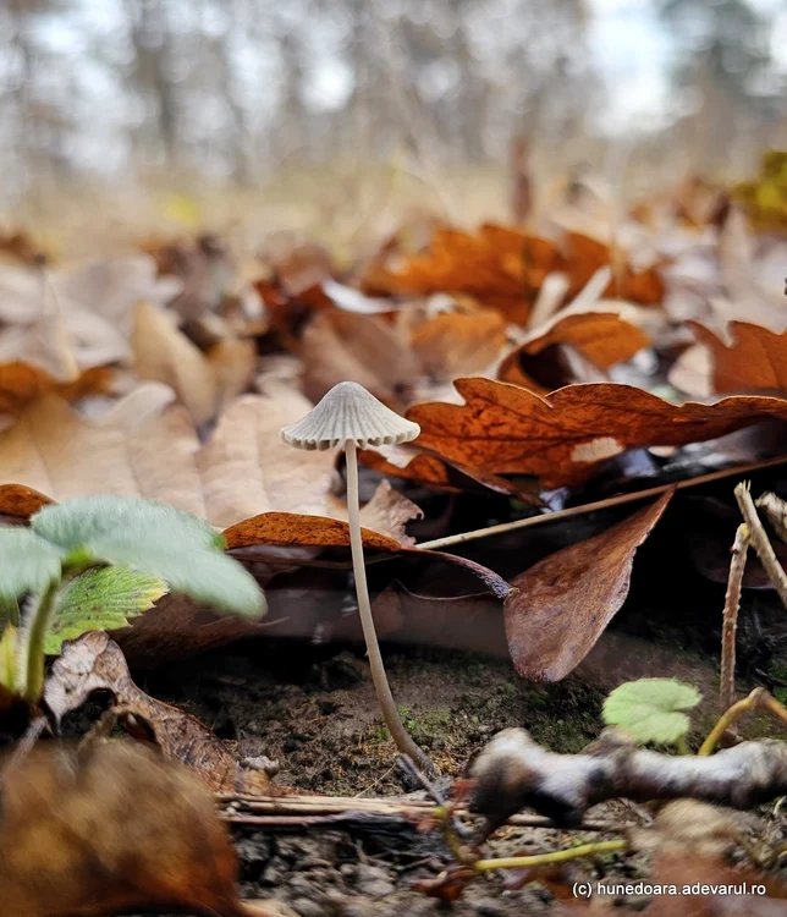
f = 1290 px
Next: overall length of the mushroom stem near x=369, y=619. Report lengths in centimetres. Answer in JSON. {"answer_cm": 4.7}
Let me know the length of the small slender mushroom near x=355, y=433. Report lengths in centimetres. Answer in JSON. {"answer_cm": 5.6}
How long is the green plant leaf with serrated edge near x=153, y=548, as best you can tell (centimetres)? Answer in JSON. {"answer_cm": 2.7}
